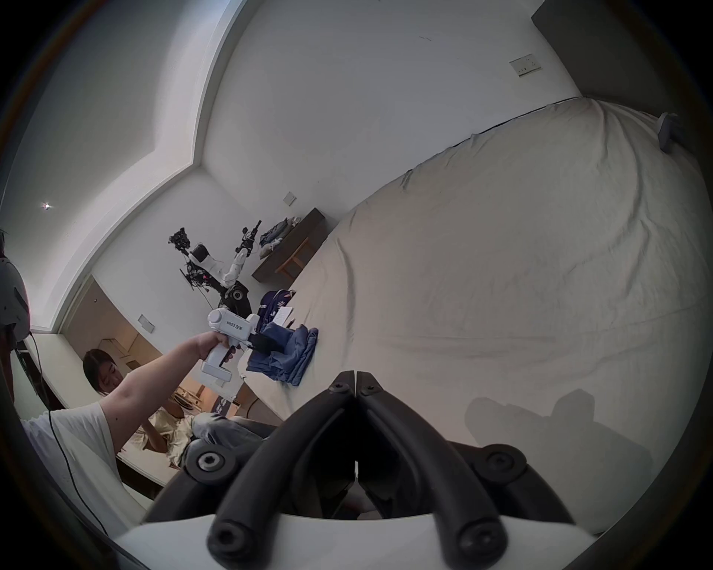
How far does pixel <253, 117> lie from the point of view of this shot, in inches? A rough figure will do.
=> around 51 inches
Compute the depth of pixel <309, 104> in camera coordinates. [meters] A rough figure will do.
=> around 1.10 meters
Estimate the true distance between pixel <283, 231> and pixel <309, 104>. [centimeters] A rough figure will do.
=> around 116 centimeters
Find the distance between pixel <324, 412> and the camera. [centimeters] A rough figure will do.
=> around 7 centimeters
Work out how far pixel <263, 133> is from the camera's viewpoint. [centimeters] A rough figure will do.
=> around 139 centimeters
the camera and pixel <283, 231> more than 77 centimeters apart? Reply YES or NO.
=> YES
